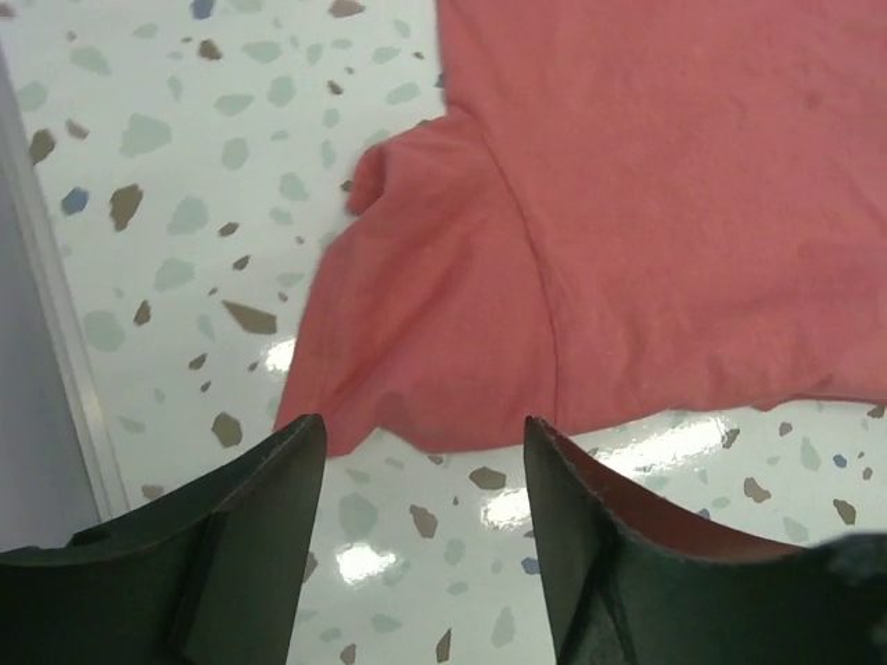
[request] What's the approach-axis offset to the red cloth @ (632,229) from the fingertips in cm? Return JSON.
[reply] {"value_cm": 18.8}
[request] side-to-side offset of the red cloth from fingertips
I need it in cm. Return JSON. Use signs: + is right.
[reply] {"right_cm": 12.0}
